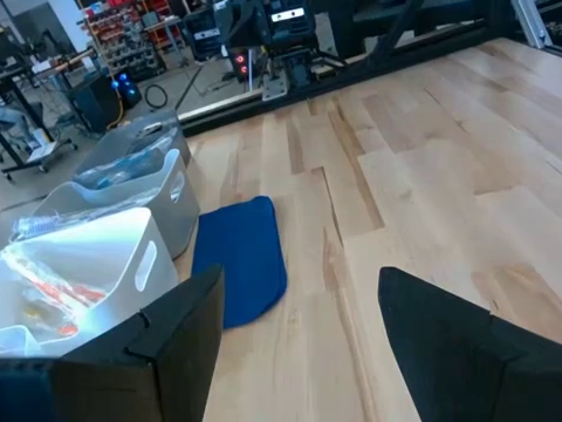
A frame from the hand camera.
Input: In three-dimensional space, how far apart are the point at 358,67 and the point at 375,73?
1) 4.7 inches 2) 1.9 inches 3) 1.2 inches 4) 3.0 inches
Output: 3
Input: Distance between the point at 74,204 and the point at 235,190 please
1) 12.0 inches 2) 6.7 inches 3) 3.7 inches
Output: 2
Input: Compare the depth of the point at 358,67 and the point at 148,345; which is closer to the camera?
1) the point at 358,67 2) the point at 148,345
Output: 2
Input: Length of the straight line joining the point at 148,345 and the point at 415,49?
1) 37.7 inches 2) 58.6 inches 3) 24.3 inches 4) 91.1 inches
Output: 3
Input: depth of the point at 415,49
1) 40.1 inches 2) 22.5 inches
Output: 2
